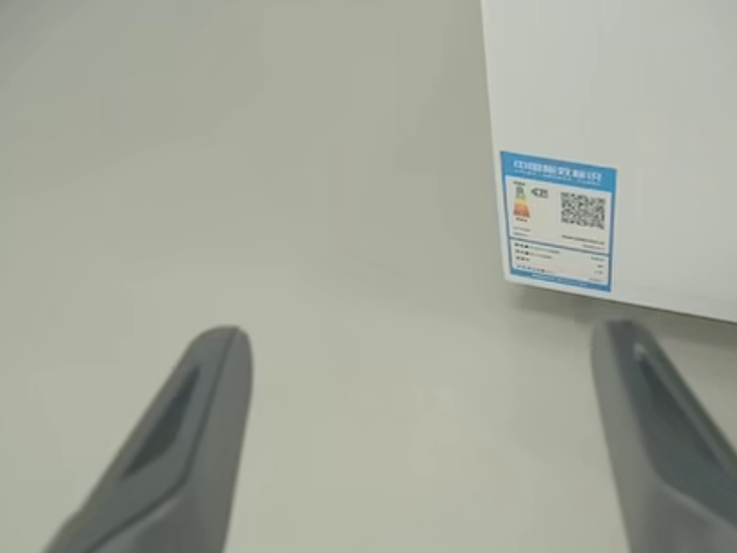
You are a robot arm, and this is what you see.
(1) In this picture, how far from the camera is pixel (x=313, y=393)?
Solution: around 50.7 cm
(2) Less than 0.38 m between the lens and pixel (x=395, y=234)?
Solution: no
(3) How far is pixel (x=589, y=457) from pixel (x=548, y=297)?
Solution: around 10.2 cm
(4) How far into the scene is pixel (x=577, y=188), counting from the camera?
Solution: around 44.1 cm
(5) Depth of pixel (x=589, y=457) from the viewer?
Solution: around 46.5 cm
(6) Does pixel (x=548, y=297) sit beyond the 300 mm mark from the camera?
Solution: yes
